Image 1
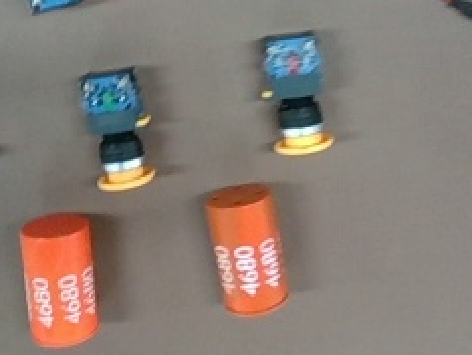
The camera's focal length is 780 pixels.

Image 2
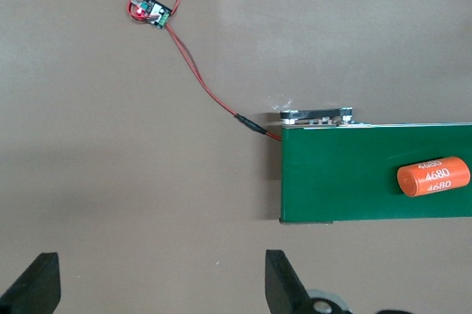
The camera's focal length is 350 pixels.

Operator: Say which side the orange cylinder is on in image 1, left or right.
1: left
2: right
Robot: 1: left
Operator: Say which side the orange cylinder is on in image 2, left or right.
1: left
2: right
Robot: 2: right
